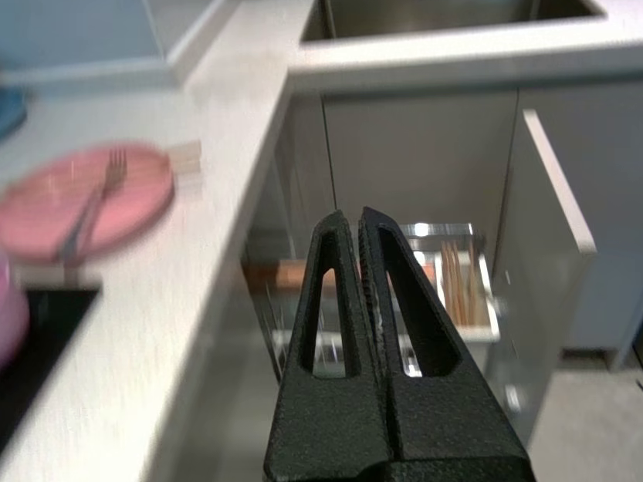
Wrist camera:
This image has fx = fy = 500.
### Please tell me whether the point at column 323, row 164 or the point at column 123, row 42 is farther from the camera. Return JSON.
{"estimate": "point at column 323, row 164"}

### Please tell me whether the point at column 41, row 74 or the point at column 583, row 426 is farther from the camera. Return JSON.
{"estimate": "point at column 583, row 426"}

### Please tell me whether the point at column 524, row 351 or the point at column 180, row 212 is farther from the camera. Return JSON.
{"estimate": "point at column 524, row 351"}

### Q: distance between the point at column 323, row 164 and the point at column 524, row 351 in metres? A rough figure will do. Return JSON.
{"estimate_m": 0.46}

### depth from camera for the point at column 552, row 443
Give it in metres. A rough figure will do. Return JSON.
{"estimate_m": 1.14}

